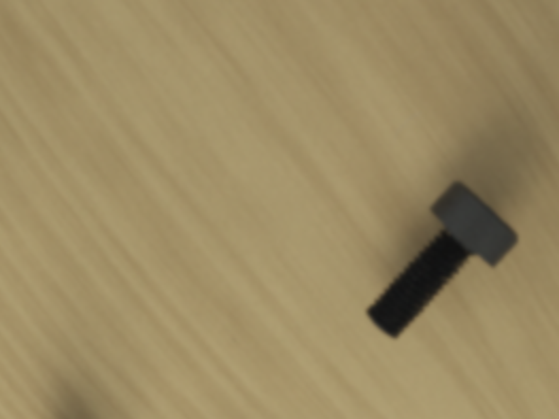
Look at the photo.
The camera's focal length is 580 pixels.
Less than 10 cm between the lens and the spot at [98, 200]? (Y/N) N
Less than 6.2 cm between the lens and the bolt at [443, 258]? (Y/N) N
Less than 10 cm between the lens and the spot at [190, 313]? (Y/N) N
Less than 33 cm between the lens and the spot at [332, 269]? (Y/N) Y
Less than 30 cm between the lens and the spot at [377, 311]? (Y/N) Y
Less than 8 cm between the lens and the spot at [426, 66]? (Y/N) N
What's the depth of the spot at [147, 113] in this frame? roughly 16.0 cm
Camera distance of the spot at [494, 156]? roughly 14.8 cm
